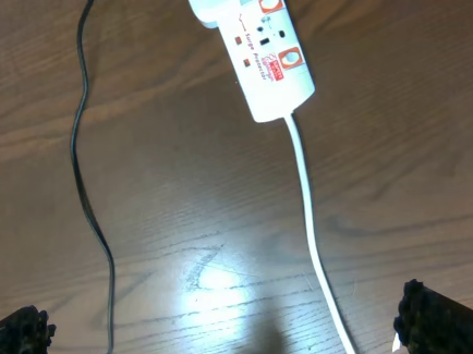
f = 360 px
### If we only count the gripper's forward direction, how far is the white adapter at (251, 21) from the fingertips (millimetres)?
About 293 mm, forward only.

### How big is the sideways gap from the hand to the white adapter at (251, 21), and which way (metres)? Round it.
Estimate: 0.04 m right.

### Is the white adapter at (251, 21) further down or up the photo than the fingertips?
The white adapter at (251, 21) is further up in the photo.

